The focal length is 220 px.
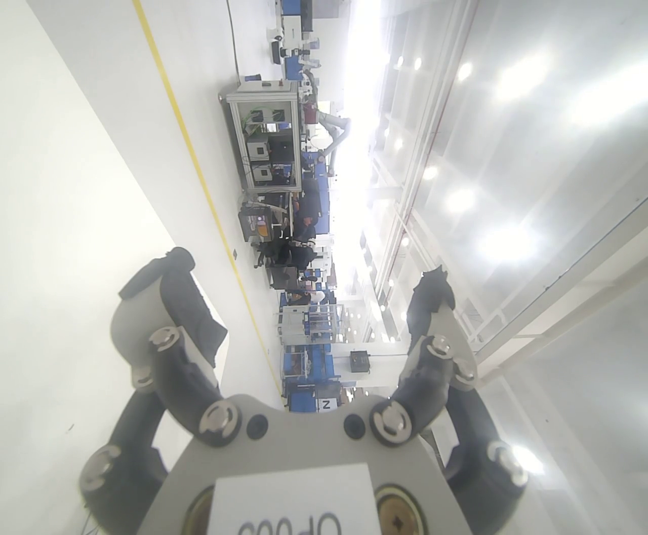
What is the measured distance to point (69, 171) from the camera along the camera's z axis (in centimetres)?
32.2

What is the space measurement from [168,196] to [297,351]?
5548 millimetres

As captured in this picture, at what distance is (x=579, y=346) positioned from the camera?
3.40 metres

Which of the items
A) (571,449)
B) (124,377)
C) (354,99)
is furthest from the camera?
(354,99)

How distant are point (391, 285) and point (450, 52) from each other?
529.0cm

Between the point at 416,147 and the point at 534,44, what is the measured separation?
2192 mm

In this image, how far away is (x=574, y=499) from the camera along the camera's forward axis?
3172mm

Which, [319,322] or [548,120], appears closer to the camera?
[548,120]

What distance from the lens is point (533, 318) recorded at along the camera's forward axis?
3609 millimetres

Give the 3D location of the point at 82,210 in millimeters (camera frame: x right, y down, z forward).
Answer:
(-344, -83, 339)

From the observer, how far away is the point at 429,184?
17.252ft

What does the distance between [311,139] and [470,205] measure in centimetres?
322.5

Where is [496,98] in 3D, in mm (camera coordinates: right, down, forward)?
(2886, -2607, 3530)

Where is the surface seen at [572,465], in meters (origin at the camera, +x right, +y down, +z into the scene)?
(3.851, 2.956, 3.333)

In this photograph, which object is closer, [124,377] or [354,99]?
[124,377]

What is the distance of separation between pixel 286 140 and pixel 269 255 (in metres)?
1.93

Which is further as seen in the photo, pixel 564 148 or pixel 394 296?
pixel 394 296

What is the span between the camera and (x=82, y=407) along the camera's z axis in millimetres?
329

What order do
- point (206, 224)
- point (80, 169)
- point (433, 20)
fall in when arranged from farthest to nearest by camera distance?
point (433, 20) → point (206, 224) → point (80, 169)

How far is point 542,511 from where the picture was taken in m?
3.47

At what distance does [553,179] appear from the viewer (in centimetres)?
298.4

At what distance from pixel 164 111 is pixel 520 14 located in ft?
15.62

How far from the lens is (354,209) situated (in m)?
5.79
